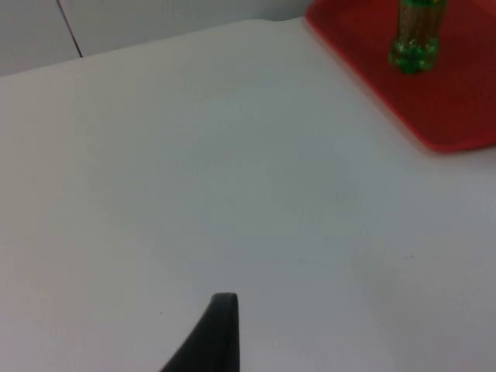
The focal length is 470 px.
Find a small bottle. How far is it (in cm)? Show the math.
Location: (414, 35)
Endpoints: (396, 31), (439, 39)
Size in pixels = √((439 - 396)² + (39 - 31)²) = 44 px
Physical size ≈ 5.4 cm
Distance from the camera = focal length × physical size / size in pixels = 470 × 5.4 / 44 = 57.7 cm
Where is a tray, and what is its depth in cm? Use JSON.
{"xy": [456, 101], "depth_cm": 58.1}
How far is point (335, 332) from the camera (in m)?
0.41
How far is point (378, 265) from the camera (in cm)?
44.9
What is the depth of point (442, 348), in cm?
39.3
